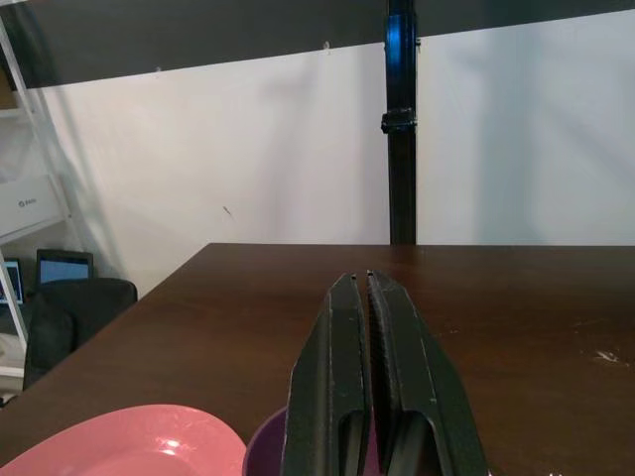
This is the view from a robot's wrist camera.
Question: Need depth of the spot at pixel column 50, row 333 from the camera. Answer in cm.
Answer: 101.3 cm

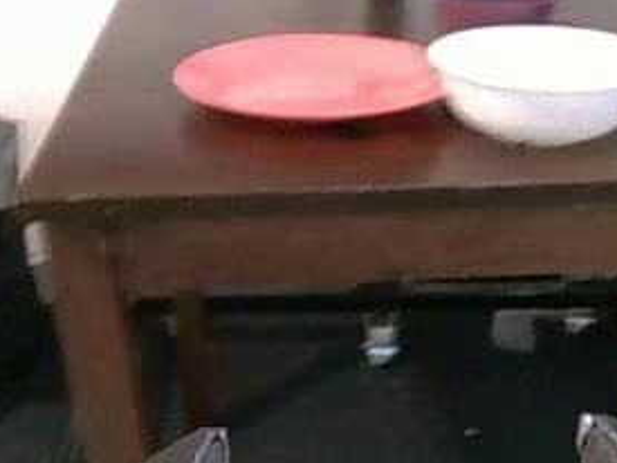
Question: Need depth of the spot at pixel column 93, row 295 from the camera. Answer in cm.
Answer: 55.0 cm

